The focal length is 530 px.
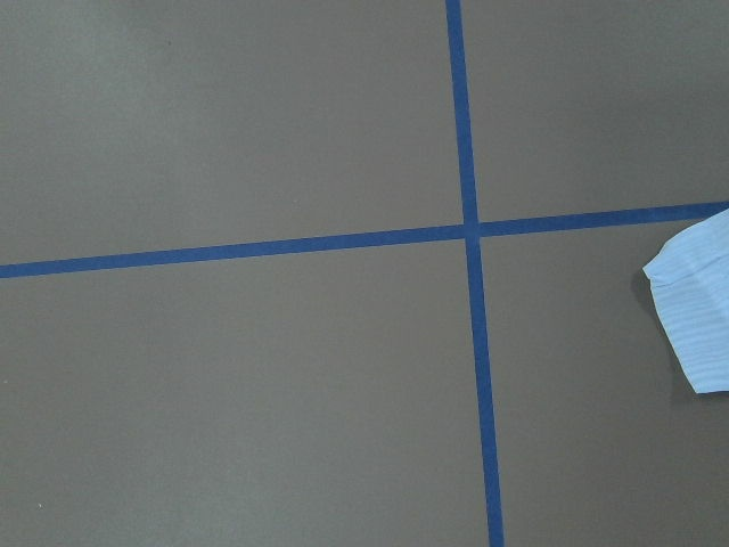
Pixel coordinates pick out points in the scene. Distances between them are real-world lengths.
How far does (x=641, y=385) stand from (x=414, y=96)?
0.823ft

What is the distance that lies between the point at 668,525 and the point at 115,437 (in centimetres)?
39.6

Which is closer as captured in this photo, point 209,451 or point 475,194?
point 475,194

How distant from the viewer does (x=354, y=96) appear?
379 millimetres

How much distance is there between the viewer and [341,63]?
381 mm

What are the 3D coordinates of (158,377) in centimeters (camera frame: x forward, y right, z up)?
(39.7, -15.4, -7.6)

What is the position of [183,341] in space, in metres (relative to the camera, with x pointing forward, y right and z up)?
(0.395, -0.135, -0.048)

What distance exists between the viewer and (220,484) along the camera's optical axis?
1.280ft

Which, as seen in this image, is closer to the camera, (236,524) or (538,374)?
(538,374)

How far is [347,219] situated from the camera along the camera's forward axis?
37.9 centimetres

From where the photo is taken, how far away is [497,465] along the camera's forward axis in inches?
14.37

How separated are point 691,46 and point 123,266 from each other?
1.405 feet

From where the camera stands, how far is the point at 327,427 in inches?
14.96

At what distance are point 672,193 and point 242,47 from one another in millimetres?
318

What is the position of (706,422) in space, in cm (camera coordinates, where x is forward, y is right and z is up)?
(34.7, 22.5, -9.6)

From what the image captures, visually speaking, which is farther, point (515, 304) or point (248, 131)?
point (248, 131)

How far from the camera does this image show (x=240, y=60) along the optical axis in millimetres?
391

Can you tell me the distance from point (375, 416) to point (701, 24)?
344 millimetres

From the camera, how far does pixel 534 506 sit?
0.361m

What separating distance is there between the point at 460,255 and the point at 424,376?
0.088 m

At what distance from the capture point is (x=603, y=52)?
0.357m
